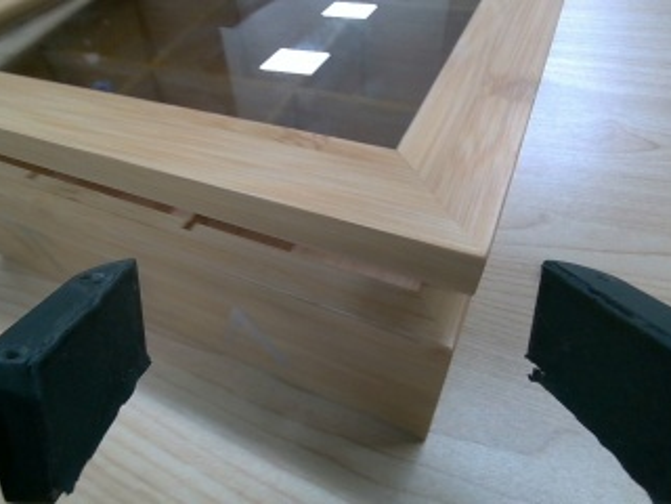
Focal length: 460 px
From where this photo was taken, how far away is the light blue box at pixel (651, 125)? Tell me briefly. I don't see the light blue box anywhere in the frame.
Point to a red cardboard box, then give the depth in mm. The camera can't see the red cardboard box from here.
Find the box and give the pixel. (202, 284)
